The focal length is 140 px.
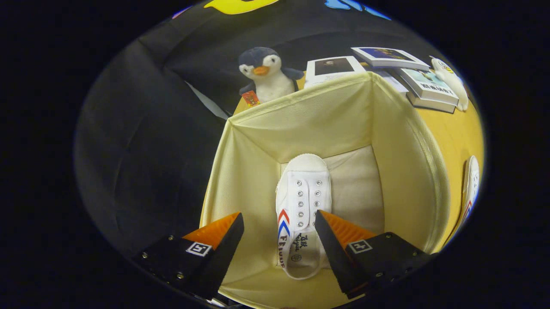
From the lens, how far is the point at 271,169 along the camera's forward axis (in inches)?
9.49

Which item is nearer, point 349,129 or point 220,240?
point 220,240

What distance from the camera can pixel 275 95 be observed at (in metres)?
0.320

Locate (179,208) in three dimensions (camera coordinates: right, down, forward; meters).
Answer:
(-0.543, 0.306, 0.586)

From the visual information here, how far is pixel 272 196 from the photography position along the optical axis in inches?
8.88

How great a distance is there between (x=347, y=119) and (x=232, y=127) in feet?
0.480

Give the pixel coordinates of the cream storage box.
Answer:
[412, 171]

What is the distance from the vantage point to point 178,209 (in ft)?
1.896

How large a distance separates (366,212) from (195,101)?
3.075 ft

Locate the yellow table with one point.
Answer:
(451, 128)

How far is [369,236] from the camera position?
0.074 meters

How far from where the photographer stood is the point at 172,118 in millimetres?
560

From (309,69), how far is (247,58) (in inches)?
8.01

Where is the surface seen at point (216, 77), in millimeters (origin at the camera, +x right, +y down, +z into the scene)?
(-344, -518, 593)

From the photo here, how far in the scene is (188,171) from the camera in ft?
2.174

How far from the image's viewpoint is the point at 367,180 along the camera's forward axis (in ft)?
0.668

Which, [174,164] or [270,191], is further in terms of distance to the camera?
[174,164]

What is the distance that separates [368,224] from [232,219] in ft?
0.678

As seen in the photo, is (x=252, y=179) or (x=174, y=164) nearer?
(x=252, y=179)
